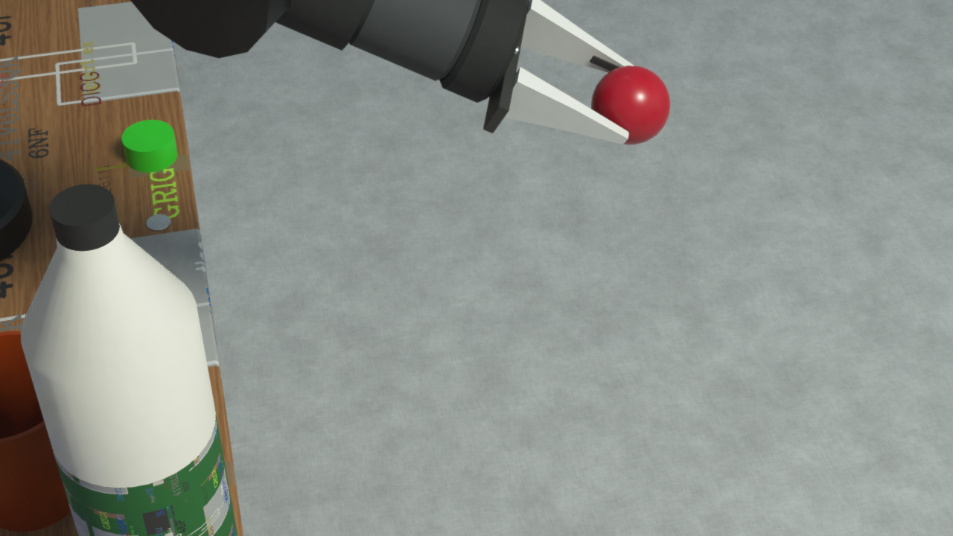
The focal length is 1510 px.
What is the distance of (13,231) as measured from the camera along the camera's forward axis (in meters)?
1.128

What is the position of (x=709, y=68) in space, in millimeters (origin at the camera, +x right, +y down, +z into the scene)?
(390, -333, 2520)

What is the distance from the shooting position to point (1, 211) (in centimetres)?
112.3

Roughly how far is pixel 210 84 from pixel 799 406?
3.655 feet

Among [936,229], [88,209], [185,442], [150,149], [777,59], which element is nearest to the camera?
[88,209]

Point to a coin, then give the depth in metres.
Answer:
(158, 222), 1.163 metres

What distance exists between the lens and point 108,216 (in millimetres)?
703

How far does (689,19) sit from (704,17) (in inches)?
1.14

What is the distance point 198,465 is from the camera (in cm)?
80.2

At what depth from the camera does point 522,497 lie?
1865 millimetres

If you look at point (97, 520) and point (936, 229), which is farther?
point (936, 229)

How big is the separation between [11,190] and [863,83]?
1.692 meters

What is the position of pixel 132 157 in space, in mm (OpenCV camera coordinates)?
(-275, -88, 1204)

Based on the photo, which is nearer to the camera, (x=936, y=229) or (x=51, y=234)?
(x=51, y=234)

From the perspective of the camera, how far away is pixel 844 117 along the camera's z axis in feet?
7.954

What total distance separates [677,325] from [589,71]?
0.602m

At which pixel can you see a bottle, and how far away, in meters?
(123, 382), 0.730 meters

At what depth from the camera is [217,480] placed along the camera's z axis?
32.65 inches

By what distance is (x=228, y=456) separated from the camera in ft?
3.270
